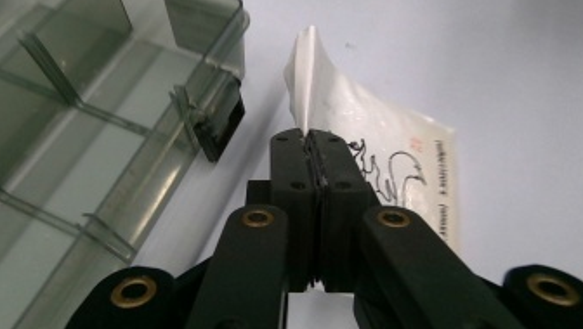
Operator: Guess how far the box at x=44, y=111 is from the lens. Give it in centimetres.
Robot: 15.2 cm
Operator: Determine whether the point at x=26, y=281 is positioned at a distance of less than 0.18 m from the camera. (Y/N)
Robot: Y
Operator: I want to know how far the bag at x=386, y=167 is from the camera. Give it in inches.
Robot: 5.5 in
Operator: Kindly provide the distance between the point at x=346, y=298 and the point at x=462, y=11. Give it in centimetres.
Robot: 16.8 cm
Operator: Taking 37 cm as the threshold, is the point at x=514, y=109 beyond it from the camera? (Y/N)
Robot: N
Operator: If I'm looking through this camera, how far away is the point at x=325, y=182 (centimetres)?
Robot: 8.6 cm
